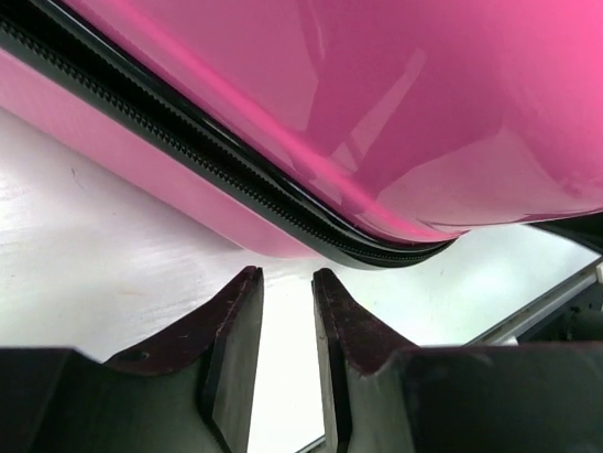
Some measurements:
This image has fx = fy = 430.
Tell me how far into the scene the black zipper track at column 203, row 155 sits, measured from the camera.

0.132 m

The spot at pixel column 178, row 246 nearer to the lens than the spot at pixel column 13, row 265?

no

how far apart the black zipper track at column 203, row 155 and the spot at pixel column 308, row 403

0.188 m

